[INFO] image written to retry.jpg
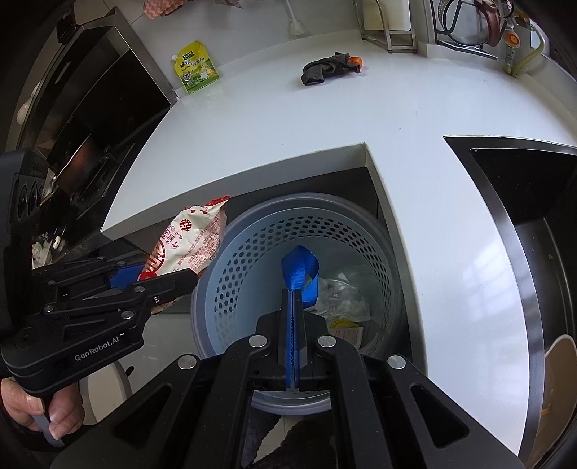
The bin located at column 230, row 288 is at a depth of 333 millimetres.
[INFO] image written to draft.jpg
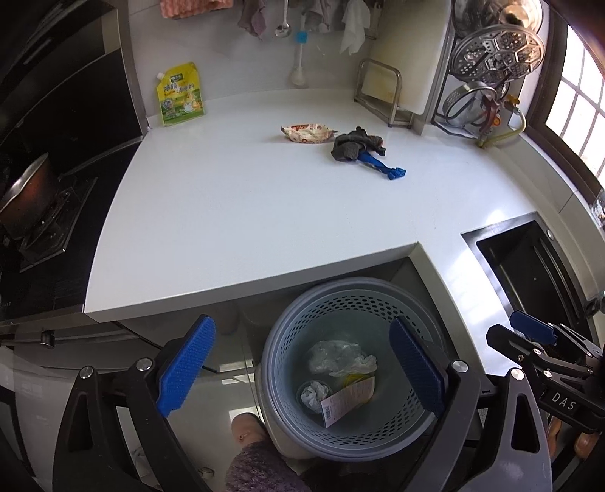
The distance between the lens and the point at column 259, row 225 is 299 millimetres.
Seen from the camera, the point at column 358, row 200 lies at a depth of 337 millimetres.
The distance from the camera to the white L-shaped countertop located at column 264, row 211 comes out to 314 millimetres.
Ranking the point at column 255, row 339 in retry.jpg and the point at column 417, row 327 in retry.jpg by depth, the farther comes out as the point at column 417, row 327 in retry.jpg.
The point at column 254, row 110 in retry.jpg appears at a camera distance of 315 millimetres.
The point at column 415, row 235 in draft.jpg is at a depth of 303 millimetres.
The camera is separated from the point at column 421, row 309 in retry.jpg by 124 millimetres.
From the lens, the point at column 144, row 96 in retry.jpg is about 505 millimetres away.
